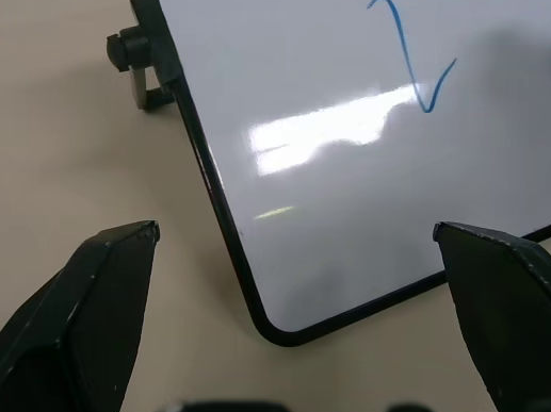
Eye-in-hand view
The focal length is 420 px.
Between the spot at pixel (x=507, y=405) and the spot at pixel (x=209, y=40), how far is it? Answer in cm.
about 13.8 cm

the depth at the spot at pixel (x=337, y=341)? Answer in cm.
about 15.0 cm

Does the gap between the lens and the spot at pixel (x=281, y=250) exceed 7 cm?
yes

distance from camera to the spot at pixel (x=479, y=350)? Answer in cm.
about 8.5 cm

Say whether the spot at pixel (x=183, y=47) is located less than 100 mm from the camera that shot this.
no

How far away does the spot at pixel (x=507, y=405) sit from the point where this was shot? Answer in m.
about 0.076 m

